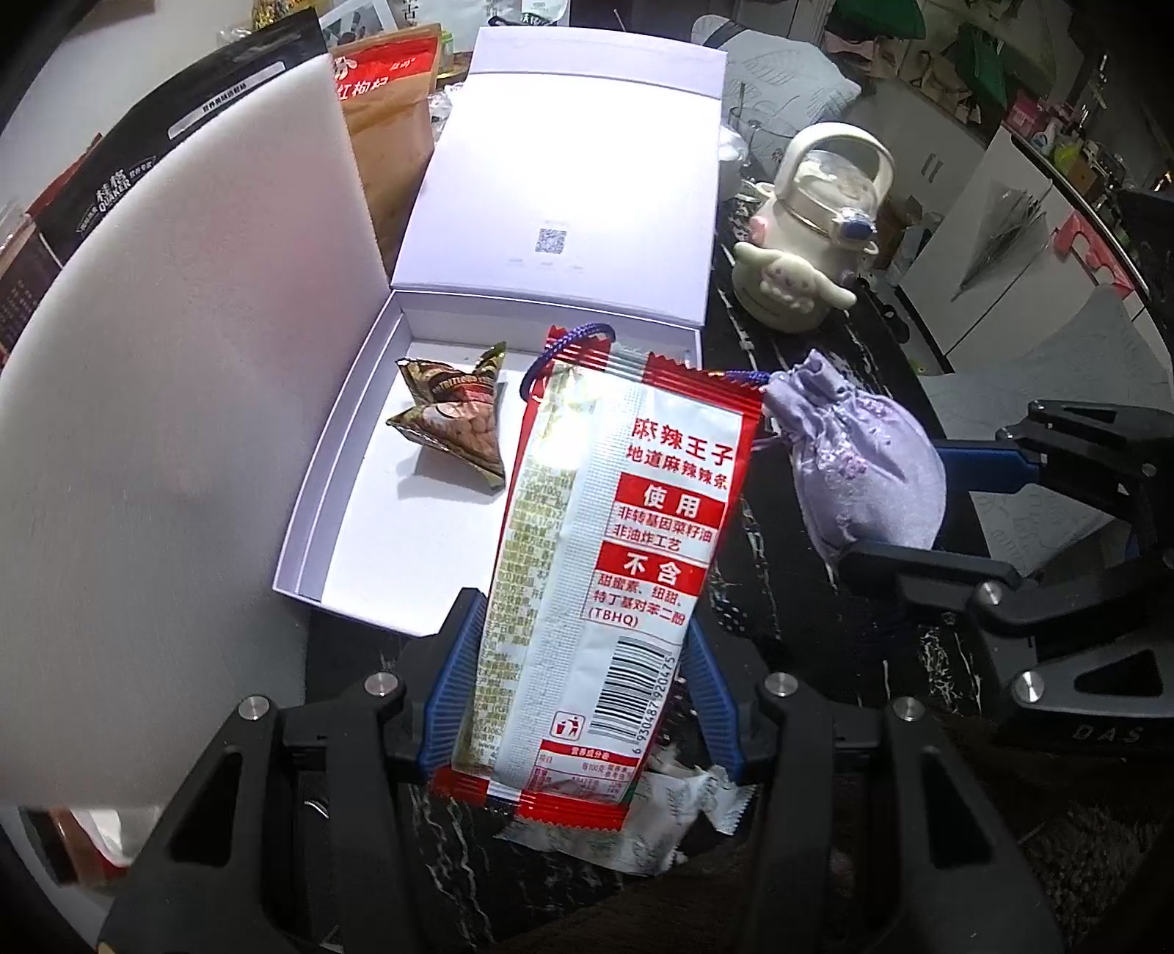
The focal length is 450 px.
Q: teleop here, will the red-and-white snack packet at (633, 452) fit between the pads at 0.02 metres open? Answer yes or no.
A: No
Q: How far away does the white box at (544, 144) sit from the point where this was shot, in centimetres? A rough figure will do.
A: 28 centimetres
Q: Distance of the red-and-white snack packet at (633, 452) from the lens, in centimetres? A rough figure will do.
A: 10 centimetres
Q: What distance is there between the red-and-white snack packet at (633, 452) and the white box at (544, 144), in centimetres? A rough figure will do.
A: 31 centimetres
